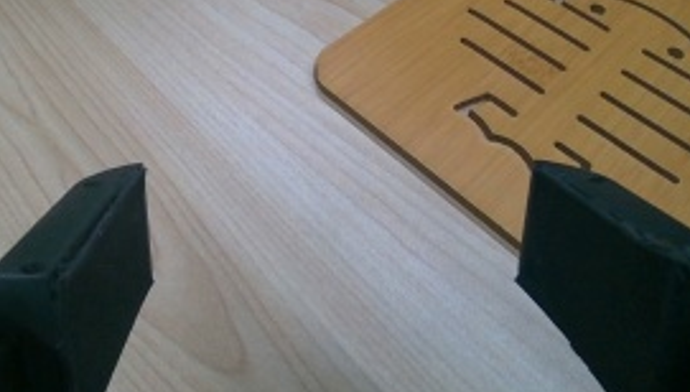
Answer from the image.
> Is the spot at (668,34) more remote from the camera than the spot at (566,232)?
yes
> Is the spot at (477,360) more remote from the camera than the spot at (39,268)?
yes
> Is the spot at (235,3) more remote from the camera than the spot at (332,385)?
yes
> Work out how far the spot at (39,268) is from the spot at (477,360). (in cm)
The distance is about 11.4 centimetres.
